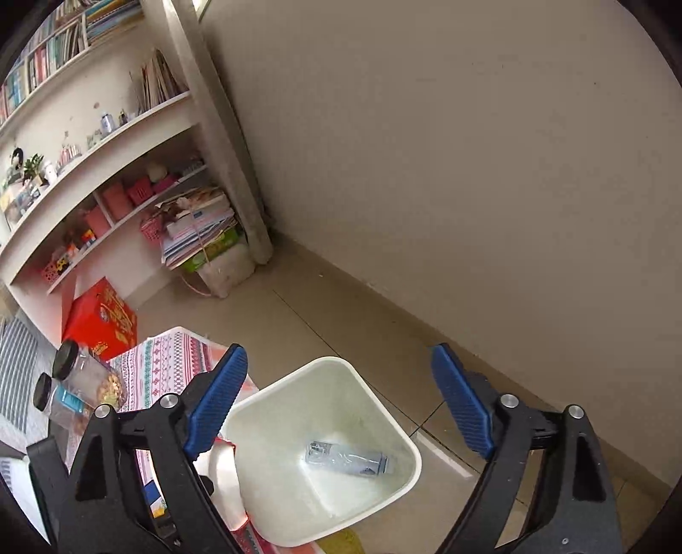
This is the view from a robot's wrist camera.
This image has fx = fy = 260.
Pixel (338, 352) is at a depth of 26.6 inches.
The picture puts pixel (466, 226) at a depth of 14.0 inches.
Given pixel (530, 282) and pixel (238, 75), the farther one from the lens is pixel (238, 75).
Measured point to point, pixel (185, 288) and pixel (466, 226) are 46.3 inches apart.
